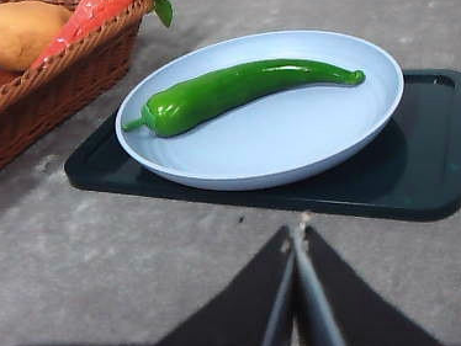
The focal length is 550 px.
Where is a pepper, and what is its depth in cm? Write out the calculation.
Location: (191, 102)
Edges: (135, 119), (331, 64)
Apparent size = √((331 − 135)² + (119 − 64)²) = 204 px
True size ≈ 14.8 cm
Distance from the camera = focal length × true size / apparent size = 550 × 14.8 / 204 = 39.9 cm
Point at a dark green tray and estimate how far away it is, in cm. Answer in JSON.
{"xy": [411, 176], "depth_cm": 32.9}
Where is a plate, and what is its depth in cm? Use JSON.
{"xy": [284, 137], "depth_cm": 37.7}
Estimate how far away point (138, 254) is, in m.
0.311
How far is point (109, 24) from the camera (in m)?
0.441
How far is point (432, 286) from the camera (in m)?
0.265
